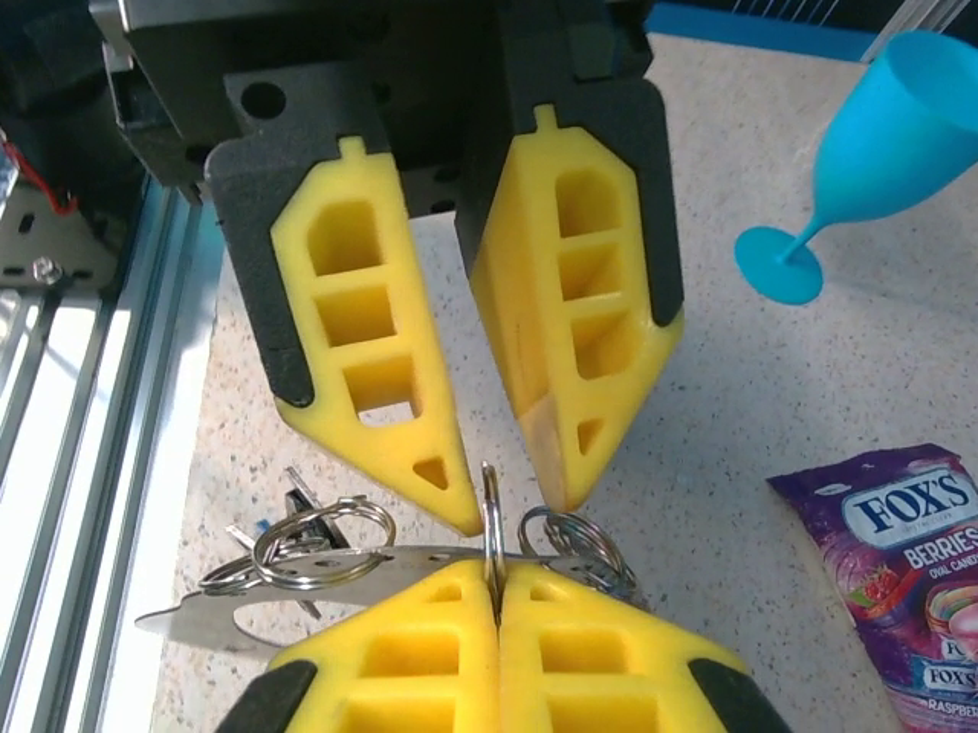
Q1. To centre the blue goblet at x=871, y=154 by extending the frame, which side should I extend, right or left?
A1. right

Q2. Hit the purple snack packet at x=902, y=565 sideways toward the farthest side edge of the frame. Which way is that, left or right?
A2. left

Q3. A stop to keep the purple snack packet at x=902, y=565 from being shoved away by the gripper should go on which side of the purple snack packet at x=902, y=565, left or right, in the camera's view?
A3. right

